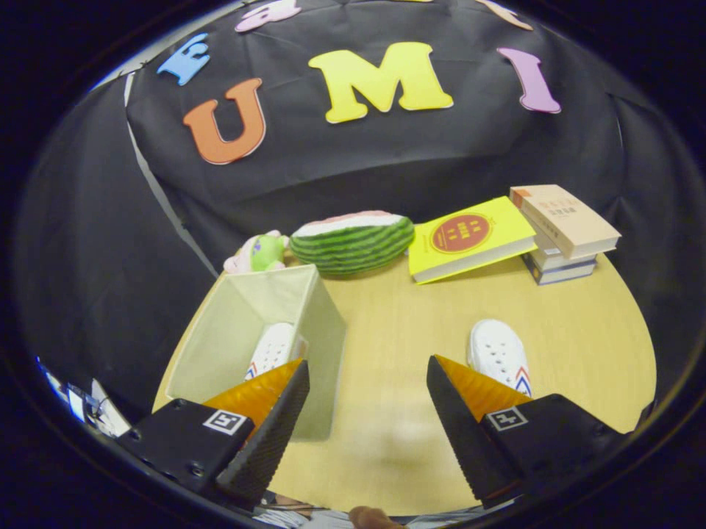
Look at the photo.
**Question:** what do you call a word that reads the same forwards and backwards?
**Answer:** it's called a palindrome.

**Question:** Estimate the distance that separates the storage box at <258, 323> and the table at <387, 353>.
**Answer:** Approx. 26.2cm

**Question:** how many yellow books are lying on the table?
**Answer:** just one

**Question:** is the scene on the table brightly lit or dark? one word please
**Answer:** bright

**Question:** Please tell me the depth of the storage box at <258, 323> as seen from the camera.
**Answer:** Approx. 44.2cm

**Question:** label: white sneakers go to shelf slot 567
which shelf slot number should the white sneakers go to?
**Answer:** slot 567

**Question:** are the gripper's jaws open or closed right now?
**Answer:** the gripper is open.

